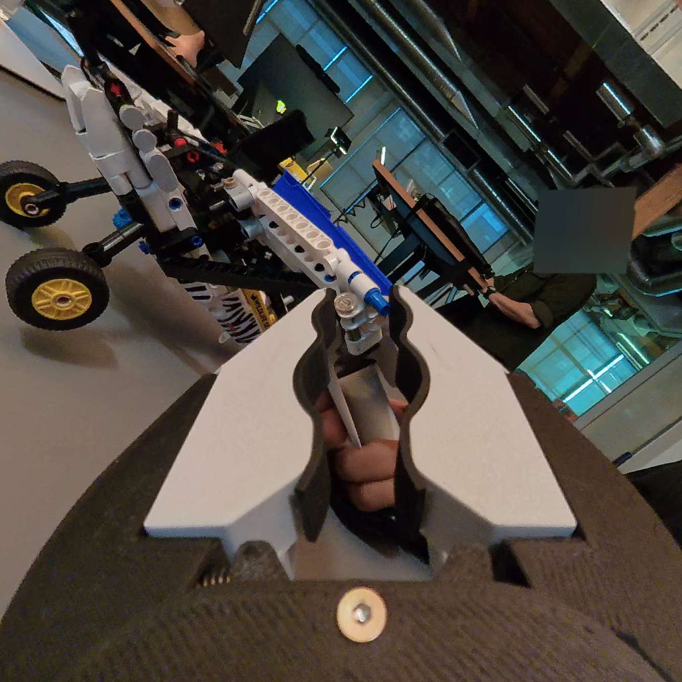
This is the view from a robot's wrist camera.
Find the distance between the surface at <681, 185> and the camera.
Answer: It's roughly 2611 mm from the lens.
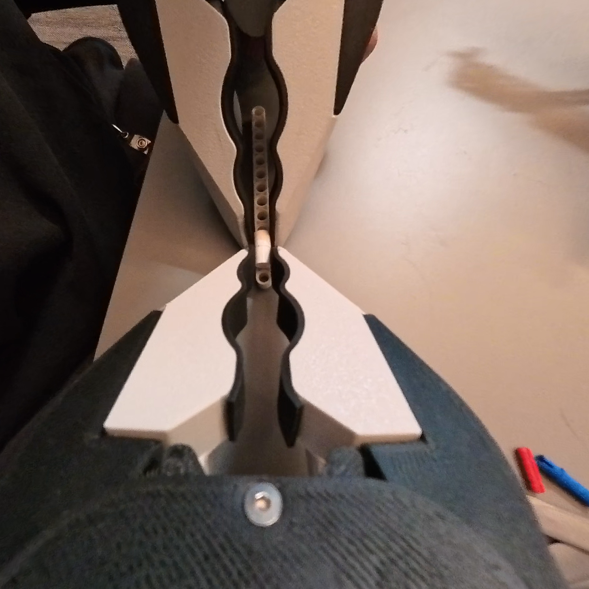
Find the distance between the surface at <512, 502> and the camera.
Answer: It's roughly 59 mm from the lens.
